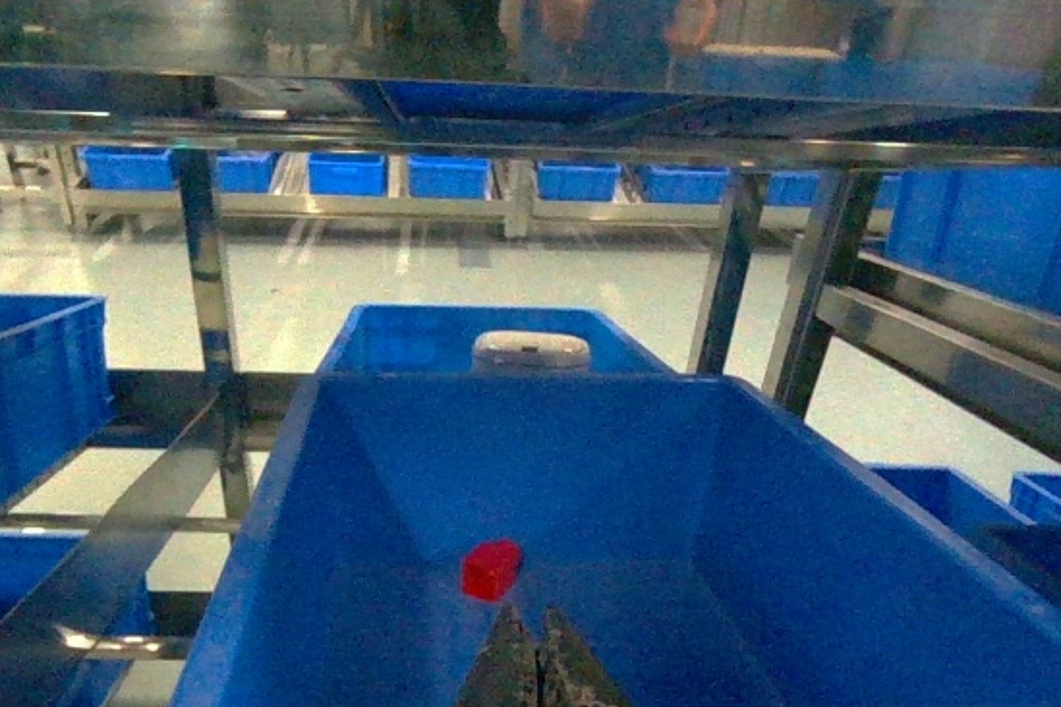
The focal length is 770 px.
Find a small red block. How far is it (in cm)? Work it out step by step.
Location: (493, 572)
Edge pixels: (478, 599), (500, 539)
Apparent span = √((500 − 478)² + (599 − 539)²) = 64 px
Actual span ≈ 5.5 cm
Distance = focal length × actual span ÷ apparent span = 770 × 5.5 ÷ 64 = 66.2 cm
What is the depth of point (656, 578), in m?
0.661
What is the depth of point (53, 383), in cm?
89.7
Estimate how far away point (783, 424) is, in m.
0.543
